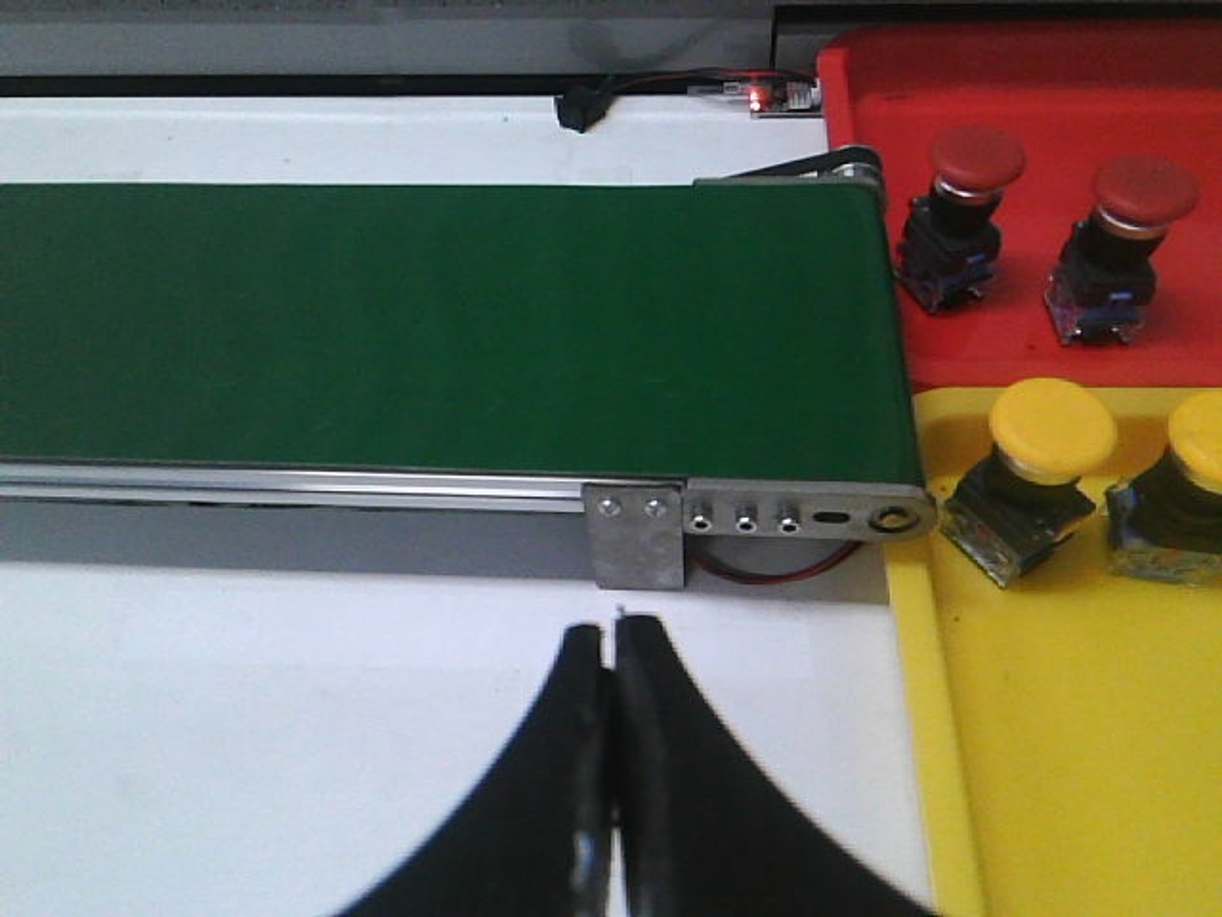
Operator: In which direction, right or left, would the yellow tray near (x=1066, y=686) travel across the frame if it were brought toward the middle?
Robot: left
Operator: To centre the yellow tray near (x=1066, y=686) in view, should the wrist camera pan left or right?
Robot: right
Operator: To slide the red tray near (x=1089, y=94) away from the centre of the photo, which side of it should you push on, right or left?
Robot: left
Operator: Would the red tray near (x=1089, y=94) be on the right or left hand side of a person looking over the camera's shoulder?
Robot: right
